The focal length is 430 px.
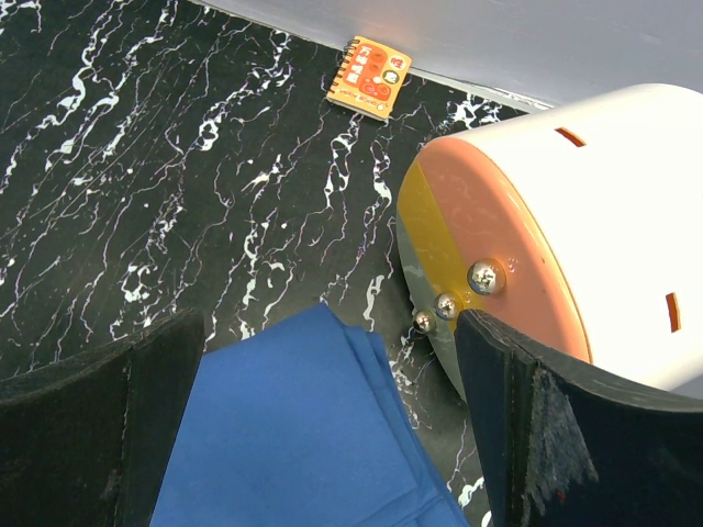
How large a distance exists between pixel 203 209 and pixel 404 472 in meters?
0.340

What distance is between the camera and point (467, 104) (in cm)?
55.3

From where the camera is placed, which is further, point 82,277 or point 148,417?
point 82,277

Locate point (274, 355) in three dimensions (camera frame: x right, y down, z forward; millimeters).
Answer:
(-67, 75, 372)

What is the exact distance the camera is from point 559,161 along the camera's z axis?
244mm

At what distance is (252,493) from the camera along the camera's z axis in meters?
0.337

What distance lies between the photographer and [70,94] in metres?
0.514

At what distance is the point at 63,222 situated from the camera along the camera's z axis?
466 millimetres

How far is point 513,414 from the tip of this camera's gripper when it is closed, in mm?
70

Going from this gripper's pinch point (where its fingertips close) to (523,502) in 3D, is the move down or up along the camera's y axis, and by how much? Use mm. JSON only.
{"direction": "down", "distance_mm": 35}

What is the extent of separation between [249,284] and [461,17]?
0.390 metres

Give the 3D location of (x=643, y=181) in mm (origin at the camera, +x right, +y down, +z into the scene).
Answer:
(163, -48, 239)

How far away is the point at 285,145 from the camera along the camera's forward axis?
1.692 ft

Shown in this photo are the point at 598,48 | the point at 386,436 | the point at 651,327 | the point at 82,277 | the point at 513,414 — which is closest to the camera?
the point at 513,414

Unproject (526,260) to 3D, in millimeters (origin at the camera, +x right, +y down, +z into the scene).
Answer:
(94, -4, 231)

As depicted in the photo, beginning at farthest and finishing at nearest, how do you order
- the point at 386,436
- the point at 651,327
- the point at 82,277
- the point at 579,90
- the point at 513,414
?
the point at 579,90 → the point at 82,277 → the point at 386,436 → the point at 651,327 → the point at 513,414

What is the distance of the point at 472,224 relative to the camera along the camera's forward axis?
27.2 cm

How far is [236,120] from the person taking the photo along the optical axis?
0.521 meters

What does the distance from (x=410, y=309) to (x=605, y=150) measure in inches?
10.24

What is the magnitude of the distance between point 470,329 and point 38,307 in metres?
0.471

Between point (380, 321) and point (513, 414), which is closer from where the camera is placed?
point (513, 414)

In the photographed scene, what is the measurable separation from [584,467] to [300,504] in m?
0.315

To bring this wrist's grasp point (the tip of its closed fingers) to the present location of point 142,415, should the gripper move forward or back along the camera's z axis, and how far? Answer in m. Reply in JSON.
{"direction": "back", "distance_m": 0.046}

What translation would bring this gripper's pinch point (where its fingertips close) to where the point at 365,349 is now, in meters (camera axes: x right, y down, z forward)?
(0.019, 0.055, 0.226)

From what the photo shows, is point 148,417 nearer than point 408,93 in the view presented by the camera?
Yes

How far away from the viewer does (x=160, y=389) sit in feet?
0.372

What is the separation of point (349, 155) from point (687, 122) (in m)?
0.333
